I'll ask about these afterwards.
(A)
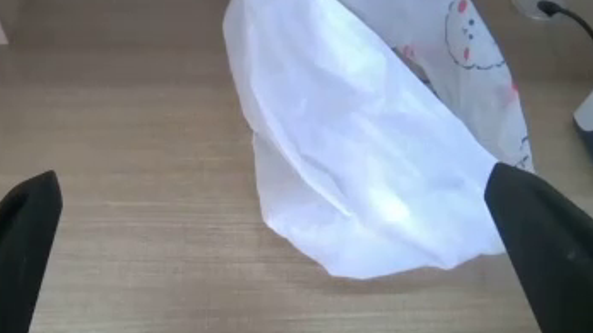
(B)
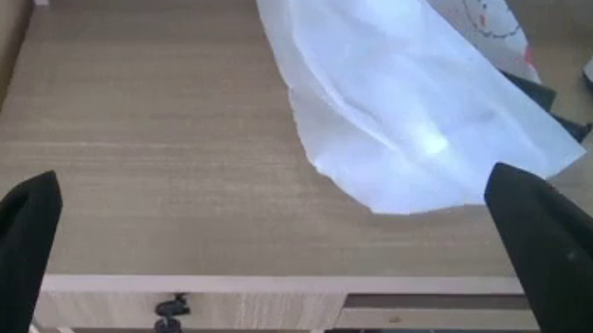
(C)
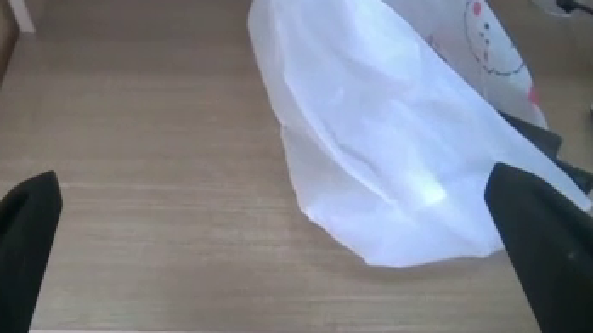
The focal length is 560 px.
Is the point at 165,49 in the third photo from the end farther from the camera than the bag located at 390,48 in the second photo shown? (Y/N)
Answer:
Y
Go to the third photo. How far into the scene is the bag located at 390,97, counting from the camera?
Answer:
41.2 cm
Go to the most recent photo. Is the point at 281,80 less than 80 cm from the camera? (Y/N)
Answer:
Y
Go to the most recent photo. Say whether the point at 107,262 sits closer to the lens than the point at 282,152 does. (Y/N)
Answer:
Y
